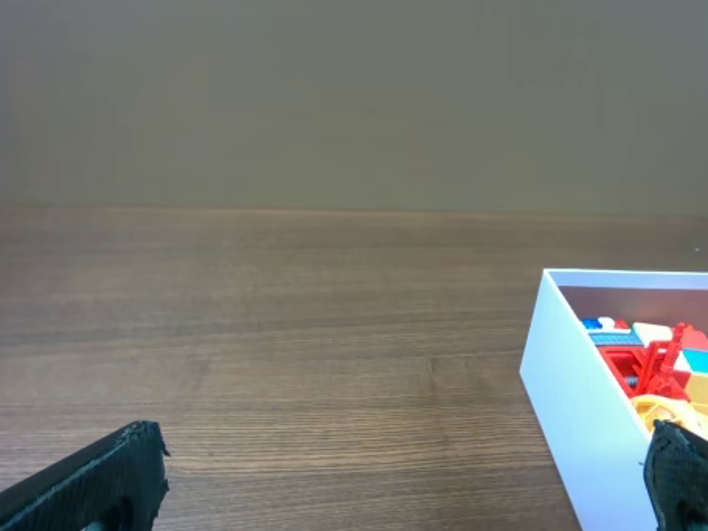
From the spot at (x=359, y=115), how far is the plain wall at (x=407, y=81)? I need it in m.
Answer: 0.07 m.
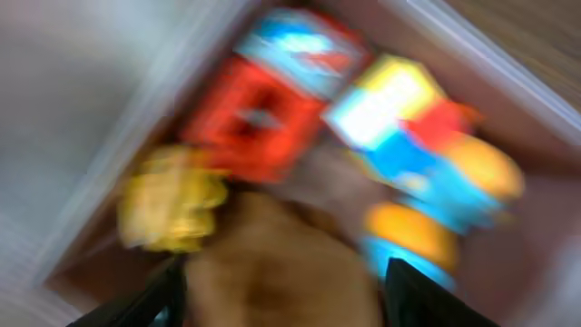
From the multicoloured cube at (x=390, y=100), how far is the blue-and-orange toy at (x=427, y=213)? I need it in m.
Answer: 0.07 m.
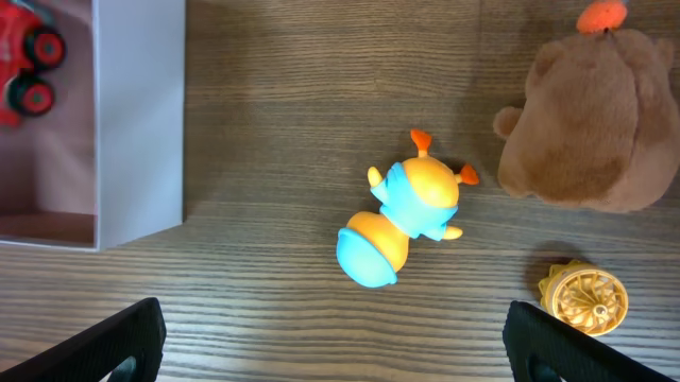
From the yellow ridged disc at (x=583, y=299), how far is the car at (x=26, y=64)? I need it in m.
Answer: 0.46 m.
